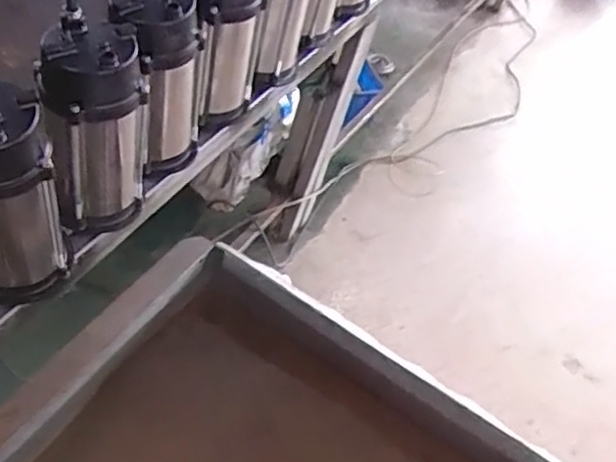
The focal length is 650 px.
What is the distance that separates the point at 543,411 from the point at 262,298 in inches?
43.97

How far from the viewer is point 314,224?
2.038 metres

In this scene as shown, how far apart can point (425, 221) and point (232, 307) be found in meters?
1.282

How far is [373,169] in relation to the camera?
2249 mm

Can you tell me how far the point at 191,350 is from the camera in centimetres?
93.2

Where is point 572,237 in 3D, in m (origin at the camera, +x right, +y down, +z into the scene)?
(0.846, 0.029, 2.274)

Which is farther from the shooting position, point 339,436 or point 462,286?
point 462,286

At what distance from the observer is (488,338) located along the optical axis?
188.2cm

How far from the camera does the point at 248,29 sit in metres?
0.968

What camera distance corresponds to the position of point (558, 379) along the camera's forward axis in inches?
72.27

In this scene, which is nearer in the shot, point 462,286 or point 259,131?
point 259,131

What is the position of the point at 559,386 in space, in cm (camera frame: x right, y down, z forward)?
(66.2, 41.9, 181.9)

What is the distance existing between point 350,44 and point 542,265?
41.93 inches

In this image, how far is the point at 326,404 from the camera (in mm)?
973

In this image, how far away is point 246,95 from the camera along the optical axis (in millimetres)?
1064

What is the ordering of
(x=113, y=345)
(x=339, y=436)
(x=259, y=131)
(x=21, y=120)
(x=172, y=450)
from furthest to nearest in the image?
(x=259, y=131)
(x=339, y=436)
(x=172, y=450)
(x=113, y=345)
(x=21, y=120)

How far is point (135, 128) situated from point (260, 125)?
97.3 cm

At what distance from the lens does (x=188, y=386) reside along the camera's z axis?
90.4 centimetres

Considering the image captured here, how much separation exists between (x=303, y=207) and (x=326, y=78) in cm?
43.5

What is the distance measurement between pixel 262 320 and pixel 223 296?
0.068 m

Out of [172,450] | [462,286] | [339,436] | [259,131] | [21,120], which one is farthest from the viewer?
[462,286]

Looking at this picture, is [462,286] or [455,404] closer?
[455,404]

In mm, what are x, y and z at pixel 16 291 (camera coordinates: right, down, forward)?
(-356, 72, 750)
